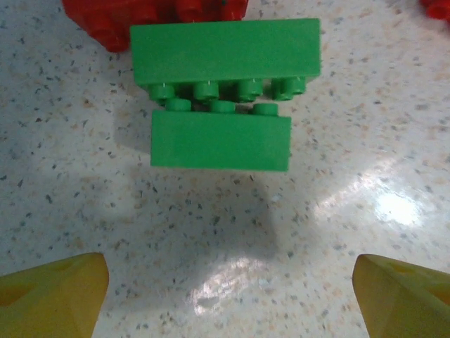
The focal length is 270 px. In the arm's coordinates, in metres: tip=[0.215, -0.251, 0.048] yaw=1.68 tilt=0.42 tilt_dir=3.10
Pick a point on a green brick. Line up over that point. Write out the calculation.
Green brick: pixel (207, 61)
Where the gripper would land: (224, 237)
Offset right in the image ≈ -0.007 m
Offset up in the image ≈ 0.069 m
Image right, in the arm's axes = (cos(yaw), sin(yaw)) = (cos(1.68), sin(1.68)) = (-0.109, 0.994)
Image up, in the arm's axes = (-sin(yaw), cos(yaw)) = (-0.994, -0.109)
Move = offset right × image right + offset up × image up = -0.007 × (-0.109, 0.994) + 0.069 × (-0.994, -0.109) = (-0.068, -0.014) m
New position = tip + move = (0.215, -0.251) + (-0.068, -0.014) = (0.147, -0.265) m
Length of the move = √((-0.068)² + (-0.014)²) = 0.069 m
Lined up to begin with (within 0.02 m)? 0.069 ≥ 0.02, so no
